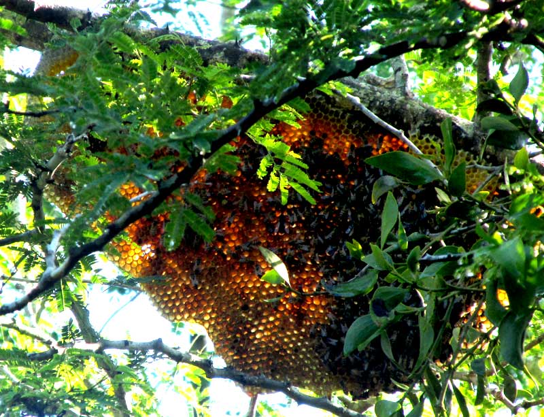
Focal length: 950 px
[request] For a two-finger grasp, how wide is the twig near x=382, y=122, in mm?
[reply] 5mm
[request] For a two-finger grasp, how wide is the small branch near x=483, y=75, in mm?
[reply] 12mm
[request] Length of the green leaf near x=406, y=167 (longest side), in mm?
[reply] 53mm
